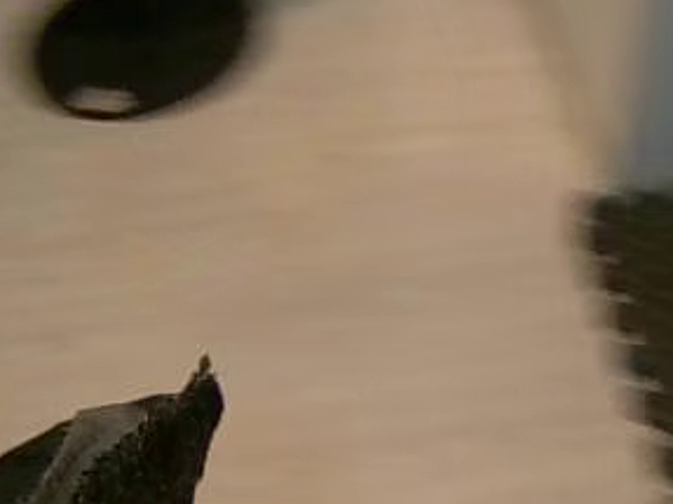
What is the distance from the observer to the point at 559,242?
98.4 centimetres

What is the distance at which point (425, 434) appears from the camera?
2.812 ft

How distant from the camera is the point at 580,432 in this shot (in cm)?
84.0

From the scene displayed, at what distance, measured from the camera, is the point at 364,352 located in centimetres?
91.8

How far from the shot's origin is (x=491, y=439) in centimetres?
84.6

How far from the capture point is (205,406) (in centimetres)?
11.0

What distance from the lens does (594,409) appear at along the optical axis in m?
0.85

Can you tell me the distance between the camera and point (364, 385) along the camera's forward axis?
89.5 cm

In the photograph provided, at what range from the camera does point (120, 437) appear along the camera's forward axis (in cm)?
8.4
